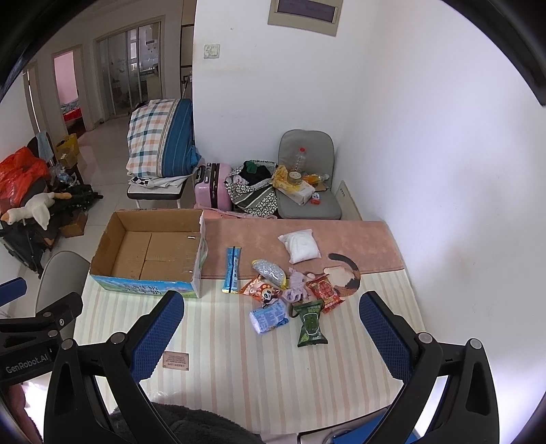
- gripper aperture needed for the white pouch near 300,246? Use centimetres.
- 10.0 centimetres
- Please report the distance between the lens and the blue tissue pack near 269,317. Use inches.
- 20.6 inches
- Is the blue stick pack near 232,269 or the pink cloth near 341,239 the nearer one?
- the blue stick pack
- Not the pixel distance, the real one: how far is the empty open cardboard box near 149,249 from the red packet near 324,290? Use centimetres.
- 58.7 centimetres
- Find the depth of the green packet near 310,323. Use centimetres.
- 52.2 centimetres
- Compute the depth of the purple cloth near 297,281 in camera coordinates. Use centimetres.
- 60.3 centimetres
